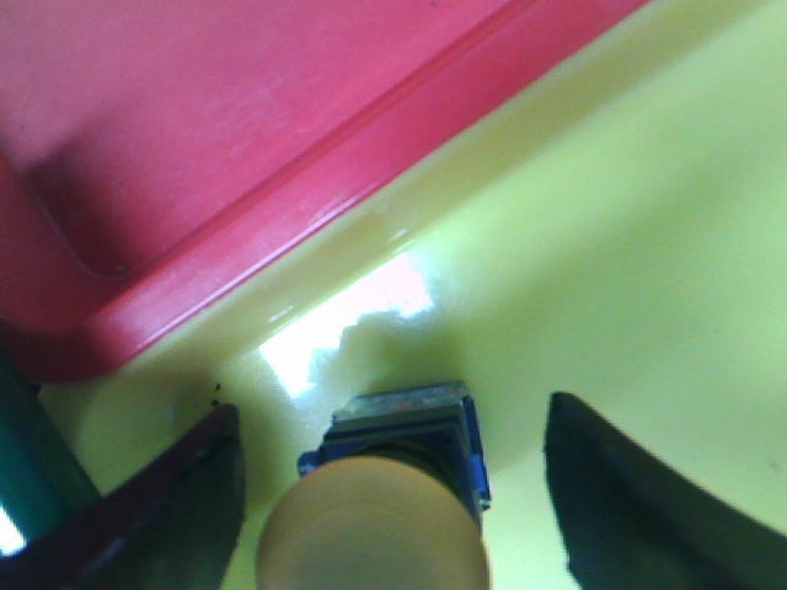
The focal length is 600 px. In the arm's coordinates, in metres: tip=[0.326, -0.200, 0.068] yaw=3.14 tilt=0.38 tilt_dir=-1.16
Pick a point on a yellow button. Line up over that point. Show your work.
Yellow button: pixel (373, 523)
Going straight down, the gripper lands at: (400, 445)
Gap right in the picture ≈ 0.001 m
Gap up in the picture ≈ -0.002 m
Picture right, in the arm's axes = (cos(yaw), sin(yaw)) = (cos(3.14), sin(3.14)) = (-1.000, 0.002)
Picture up, in the arm's axes = (-sin(yaw), cos(yaw)) = (-0.002, -1.000)
Move = gap right * picture right + gap up * picture up = 0.001 * (-1.000, 0.002) + (-0.002) * (-0.002, -1.000) = (-0.001, 0.002) m
New position = tip + move = (0.326, -0.200) + (-0.001, 0.002) = (0.325, -0.198) m
Distance to move = sqrt((-0.001)^2 + 0.002^2) = 0.002 m
Already lined up (within 0.02 m)? 0.002 < 0.02, so yes
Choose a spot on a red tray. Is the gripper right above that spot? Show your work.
Red tray: pixel (246, 122)
Going straight down, the gripper lands at: (400, 445)
Gap right in the picture ≈ -0.043 m
Gap up in the picture ≈ 0.074 m
Picture right, in the arm's axes = (cos(yaw), sin(yaw)) = (cos(3.14), sin(3.14)) = (-1.000, 0.002)
Picture up, in the arm's axes = (-sin(yaw), cos(yaw)) = (-0.002, -1.000)
Move = gap right * picture right + gap up * picture up = -0.043 * (-1.000, 0.002) + 0.074 * (-0.002, -1.000) = (0.043, -0.074) m
New position = tip + move = (0.326, -0.200) + (0.043, -0.074) = (0.369, -0.274) m
Distance to move = sqrt(0.043^2 + (-0.074)^2) = 0.086 m
Lined up (within 0.02 m)? 0.086 >= 0.02, so no
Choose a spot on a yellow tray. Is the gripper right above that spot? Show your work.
Yellow tray: pixel (615, 246)
Going straight down, the gripper lands at: (400, 445)
Gap right in the picture ≈ 0.049 m
Gap up in the picture ≈ 0.038 m
Picture right, in the arm's axes = (cos(yaw), sin(yaw)) = (cos(3.14), sin(3.14)) = (-1.000, 0.002)
Picture up, in the arm's axes = (-sin(yaw), cos(yaw)) = (-0.002, -1.000)
Move = gap right * picture right + gap up * picture up = 0.049 * (-1.000, 0.002) + 0.038 * (-0.002, -1.000) = (-0.049, -0.038) m
New position = tip + move = (0.326, -0.200) + (-0.049, -0.038) = (0.277, -0.238) m
Distance to move = sqrt((-0.049)^2 + (-0.038)^2) = 0.062 m
Lined up (within 0.02 m)? 0.062 >= 0.02, so no
